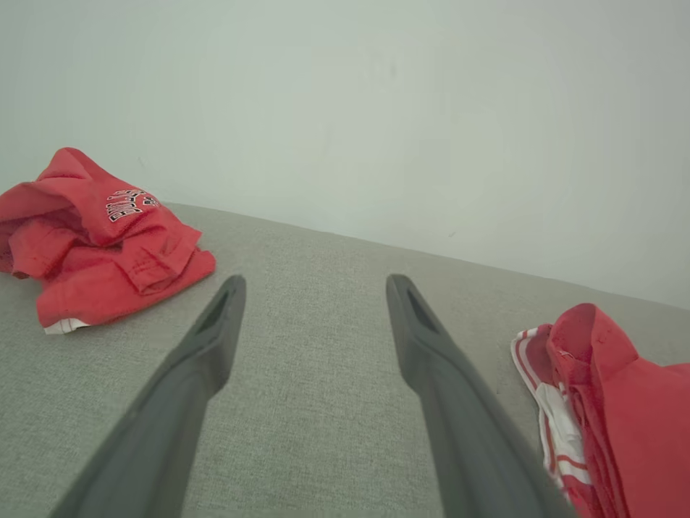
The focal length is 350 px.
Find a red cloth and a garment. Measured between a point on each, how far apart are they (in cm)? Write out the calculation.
Red cloth: at (74, 230), depth ≈ 28.8 cm
Garment: at (676, 433), depth ≈ 22.1 cm
Offset in the image plane ≈ 46.6 cm
Depth offset = 28.8 - 22.1 = 6.7 cm
Distance = √(offset in the image plane² + depth offset²) = √(46.6² + 6.7²) = 47.1 cm
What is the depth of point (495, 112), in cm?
56.6
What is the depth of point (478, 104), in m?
0.563
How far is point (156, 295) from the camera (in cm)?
29.7
